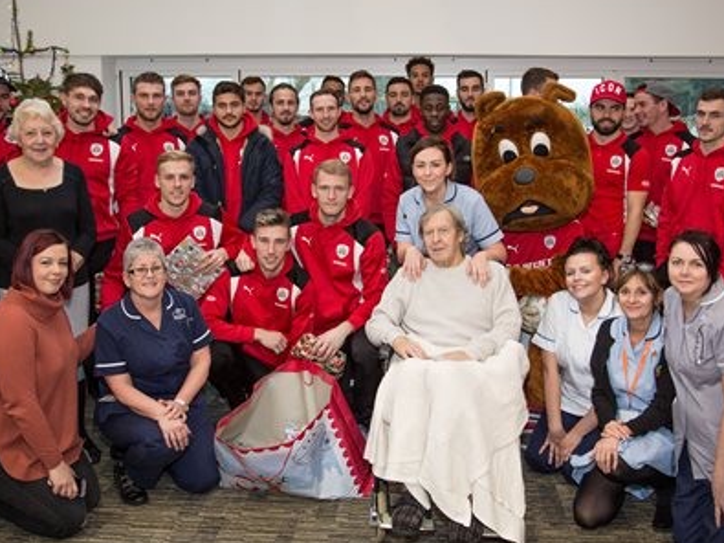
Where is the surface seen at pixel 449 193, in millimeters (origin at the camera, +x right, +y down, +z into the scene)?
(395, -349, 3137)

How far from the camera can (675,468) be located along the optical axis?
8.78 ft

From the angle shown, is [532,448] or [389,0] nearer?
[532,448]

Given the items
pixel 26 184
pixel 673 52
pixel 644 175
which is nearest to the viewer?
pixel 26 184

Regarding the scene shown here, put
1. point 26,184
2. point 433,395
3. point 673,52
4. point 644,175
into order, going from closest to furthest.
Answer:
point 433,395, point 26,184, point 644,175, point 673,52

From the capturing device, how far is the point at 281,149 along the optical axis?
4174mm

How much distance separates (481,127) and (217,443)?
5.85ft

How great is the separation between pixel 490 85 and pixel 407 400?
3737 millimetres

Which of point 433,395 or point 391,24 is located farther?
point 391,24

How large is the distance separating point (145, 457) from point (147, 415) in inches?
6.3

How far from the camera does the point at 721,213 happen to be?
3.31m

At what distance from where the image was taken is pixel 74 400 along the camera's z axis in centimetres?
275

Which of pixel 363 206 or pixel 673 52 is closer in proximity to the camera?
pixel 363 206

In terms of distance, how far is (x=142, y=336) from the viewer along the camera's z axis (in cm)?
285

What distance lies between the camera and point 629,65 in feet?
17.8

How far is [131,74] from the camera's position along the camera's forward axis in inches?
227

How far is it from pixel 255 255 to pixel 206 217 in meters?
0.34

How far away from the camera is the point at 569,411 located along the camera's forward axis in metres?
3.04

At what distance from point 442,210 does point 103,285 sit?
167 cm

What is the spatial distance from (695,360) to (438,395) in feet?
3.00

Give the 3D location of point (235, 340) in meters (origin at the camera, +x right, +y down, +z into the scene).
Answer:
(-0.55, 0.30, 3.17)

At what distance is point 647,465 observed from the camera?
2.66 metres

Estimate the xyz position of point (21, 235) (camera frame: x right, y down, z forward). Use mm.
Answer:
(-1395, -150, 2962)
